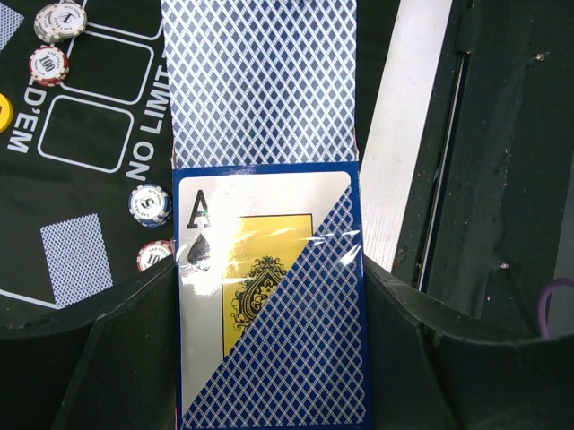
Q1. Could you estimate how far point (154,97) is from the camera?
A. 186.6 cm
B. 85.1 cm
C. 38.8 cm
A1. C. 38.8 cm

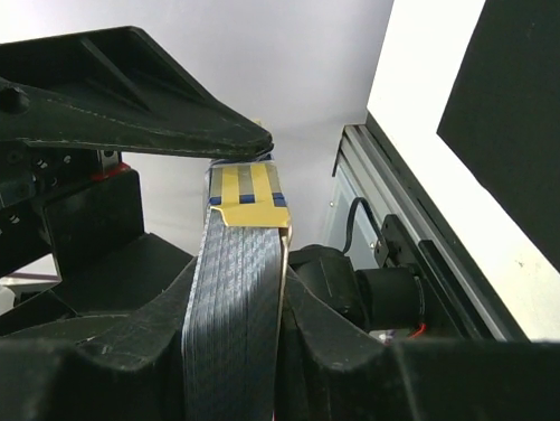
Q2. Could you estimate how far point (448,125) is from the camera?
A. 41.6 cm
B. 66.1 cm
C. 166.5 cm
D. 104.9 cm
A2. A. 41.6 cm

